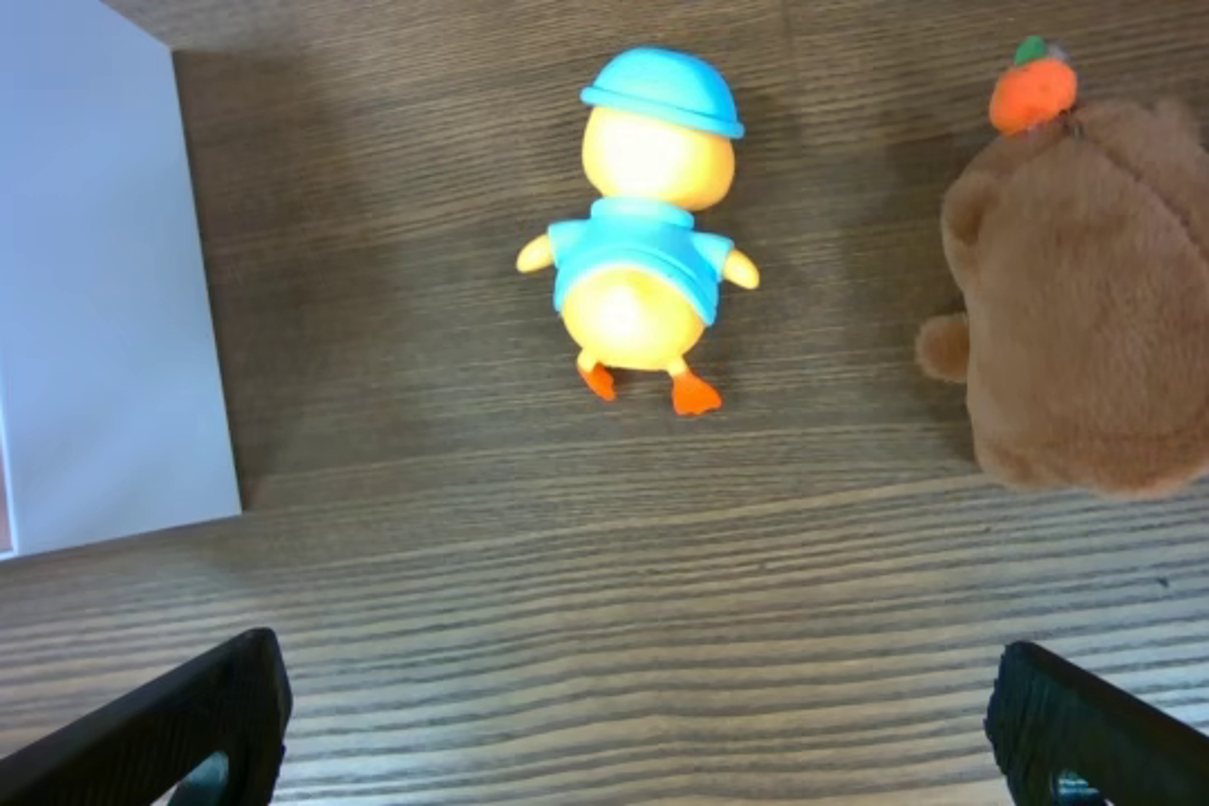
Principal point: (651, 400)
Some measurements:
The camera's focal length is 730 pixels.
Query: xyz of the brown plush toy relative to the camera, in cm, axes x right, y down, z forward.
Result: (11.6, -1.3, 17.2)
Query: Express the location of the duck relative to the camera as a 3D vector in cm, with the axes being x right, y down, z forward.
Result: (-0.2, -4.0, 21.8)
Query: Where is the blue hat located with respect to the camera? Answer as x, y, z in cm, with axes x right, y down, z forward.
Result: (0.1, -9.8, 22.4)
